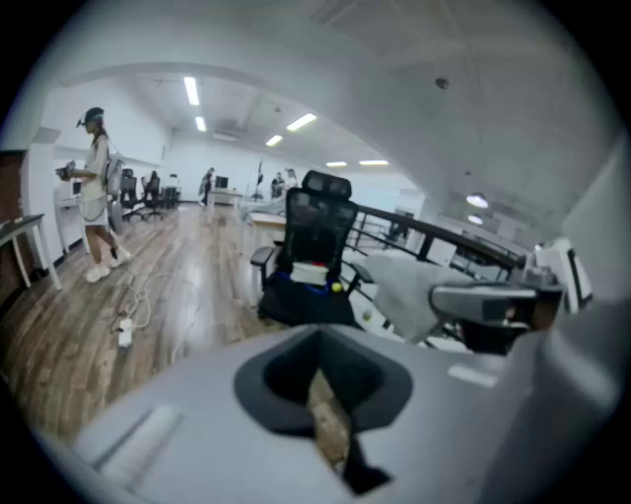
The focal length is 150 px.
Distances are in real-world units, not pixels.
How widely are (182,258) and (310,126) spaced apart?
4.600 m

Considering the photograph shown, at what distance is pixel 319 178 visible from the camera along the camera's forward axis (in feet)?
3.177

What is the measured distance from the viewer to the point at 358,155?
466.4 centimetres

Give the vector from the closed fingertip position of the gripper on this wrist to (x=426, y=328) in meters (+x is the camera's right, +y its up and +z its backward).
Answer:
(0.115, -0.032, -0.024)

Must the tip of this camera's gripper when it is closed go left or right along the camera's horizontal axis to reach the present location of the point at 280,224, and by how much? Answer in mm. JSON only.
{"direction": "left", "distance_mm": 257}

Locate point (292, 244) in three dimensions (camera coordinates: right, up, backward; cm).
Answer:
(-16.9, 5.7, -99.7)

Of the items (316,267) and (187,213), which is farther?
(187,213)

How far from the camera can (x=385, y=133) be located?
72.86 inches

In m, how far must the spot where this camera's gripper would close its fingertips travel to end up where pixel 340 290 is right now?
0.841

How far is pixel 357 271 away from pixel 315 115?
11.874 ft

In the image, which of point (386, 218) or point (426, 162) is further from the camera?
point (426, 162)

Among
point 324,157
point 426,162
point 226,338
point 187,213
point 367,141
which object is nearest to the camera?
point 226,338

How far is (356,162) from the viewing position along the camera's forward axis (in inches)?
203.88

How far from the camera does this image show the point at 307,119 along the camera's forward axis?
9.048 feet

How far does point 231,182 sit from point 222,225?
303.8cm

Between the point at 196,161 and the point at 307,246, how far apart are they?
6.269 m

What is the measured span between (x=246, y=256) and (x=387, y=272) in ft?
6.991

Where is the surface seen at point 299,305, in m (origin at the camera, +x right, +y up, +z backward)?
(-0.090, -0.265, -0.713)

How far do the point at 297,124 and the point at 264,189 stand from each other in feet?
8.594

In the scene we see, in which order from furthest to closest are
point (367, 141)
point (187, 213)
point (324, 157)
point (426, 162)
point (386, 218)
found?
point (324, 157) → point (187, 213) → point (426, 162) → point (367, 141) → point (386, 218)

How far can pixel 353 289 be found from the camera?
0.905 m

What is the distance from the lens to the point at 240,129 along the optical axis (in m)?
4.026

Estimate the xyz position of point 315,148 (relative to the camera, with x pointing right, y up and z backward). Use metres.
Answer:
(-0.044, 3.872, -4.783)

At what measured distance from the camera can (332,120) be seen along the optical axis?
5.602 ft

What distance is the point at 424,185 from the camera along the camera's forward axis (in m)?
3.407

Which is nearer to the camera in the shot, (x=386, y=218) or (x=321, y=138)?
(x=386, y=218)

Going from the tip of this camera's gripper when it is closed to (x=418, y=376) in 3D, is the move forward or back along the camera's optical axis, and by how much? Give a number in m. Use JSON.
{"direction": "back", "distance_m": 0.070}
